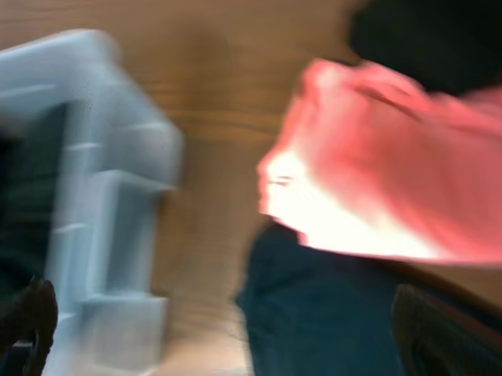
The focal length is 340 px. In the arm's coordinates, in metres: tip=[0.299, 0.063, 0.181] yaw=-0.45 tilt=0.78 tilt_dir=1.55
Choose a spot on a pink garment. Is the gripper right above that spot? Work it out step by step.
Pink garment: pixel (409, 175)
Going straight down, the gripper lands at: (313, 292)
Offset right in the picture ~ 0.067 m
Offset up in the picture ~ 0.070 m
Picture right, in the arm's axes = (cos(yaw), sin(yaw)) = (cos(-0.45), sin(-0.45)) = (0.900, -0.435)
Picture up, in the arm's axes = (-sin(yaw), cos(yaw)) = (0.435, 0.900)
Move = offset right * picture right + offset up * picture up = 0.067 * (0.900, -0.435) + 0.070 * (0.435, 0.900) = (0.091, 0.034) m
Goal = tip + move = (0.299, 0.063) + (0.091, 0.034) = (0.390, 0.097) m
Length of the move = sqrt(0.091**2 + 0.034**2) = 0.097 m
Lined up (within 0.02 m)? 0.097 >= 0.02, so no
